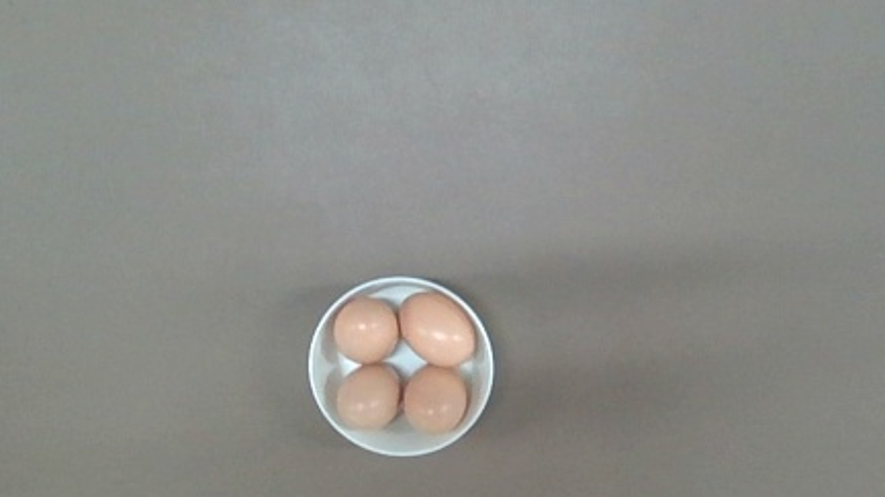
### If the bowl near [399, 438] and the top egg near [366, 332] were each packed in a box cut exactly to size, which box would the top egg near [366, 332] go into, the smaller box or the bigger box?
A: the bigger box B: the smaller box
B

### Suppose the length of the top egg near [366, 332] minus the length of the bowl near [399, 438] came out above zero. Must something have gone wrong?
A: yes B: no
A

